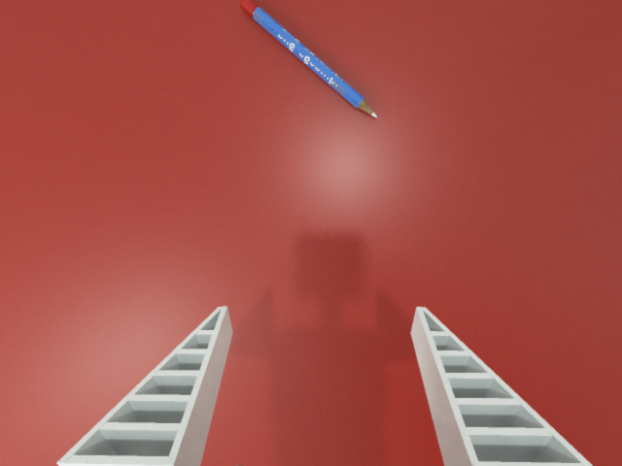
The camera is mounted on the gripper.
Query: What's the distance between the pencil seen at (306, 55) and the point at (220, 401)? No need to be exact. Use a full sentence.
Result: The pencil seen at (306, 55) and the point at (220, 401) are 28 cm apart.
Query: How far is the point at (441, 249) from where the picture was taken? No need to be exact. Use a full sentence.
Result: The point at (441, 249) has a depth from the camera of 25 cm.
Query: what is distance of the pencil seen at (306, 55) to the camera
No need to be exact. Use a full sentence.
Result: From where the picture was taken, the pencil seen at (306, 55) is about 24 cm away.
